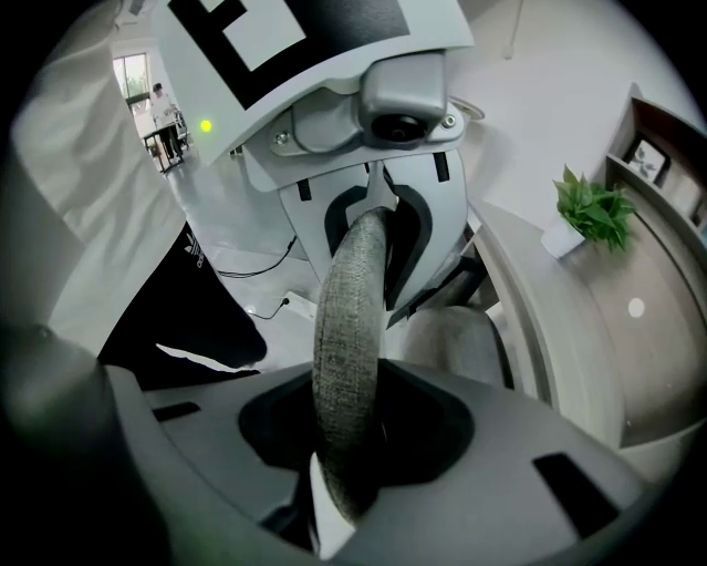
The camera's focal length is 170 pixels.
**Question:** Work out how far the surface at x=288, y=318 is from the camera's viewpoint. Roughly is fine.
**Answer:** 33 inches.

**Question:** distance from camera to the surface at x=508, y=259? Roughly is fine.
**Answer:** 9 inches.

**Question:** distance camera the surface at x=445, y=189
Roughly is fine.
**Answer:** 3 inches.

